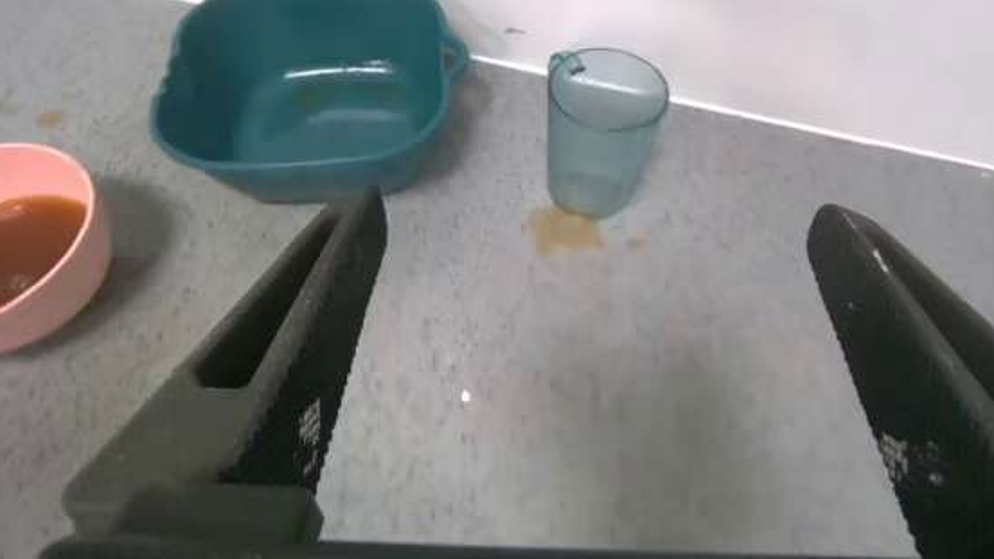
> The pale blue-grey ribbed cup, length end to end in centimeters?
12.8
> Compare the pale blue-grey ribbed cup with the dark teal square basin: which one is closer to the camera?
pale blue-grey ribbed cup
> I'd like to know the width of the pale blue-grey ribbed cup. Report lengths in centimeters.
7.7
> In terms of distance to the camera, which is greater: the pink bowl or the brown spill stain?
brown spill stain
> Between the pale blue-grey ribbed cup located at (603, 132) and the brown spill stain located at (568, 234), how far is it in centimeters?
10.7
